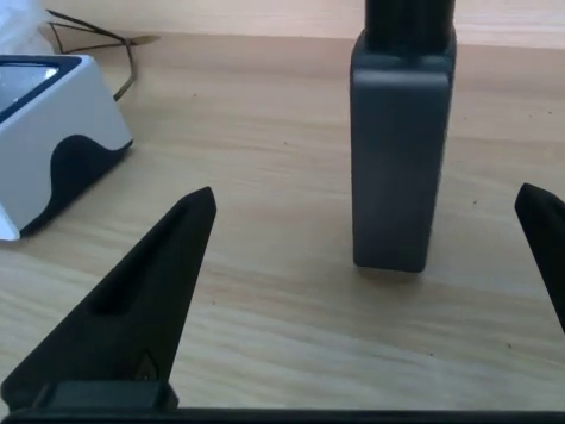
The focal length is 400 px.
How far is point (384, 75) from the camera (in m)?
0.134
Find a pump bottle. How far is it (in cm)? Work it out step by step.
Position in the image: (401, 155)
Edge pixels: (351, 136), (445, 136)
Apparent size = 445 - 351 = 94 px
Physical size ≈ 3.4 cm
Depth = focal length · physical size / apparent size = 400 · 3.4 / 94 = 14.5 cm
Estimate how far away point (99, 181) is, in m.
0.290
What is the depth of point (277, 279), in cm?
21.2
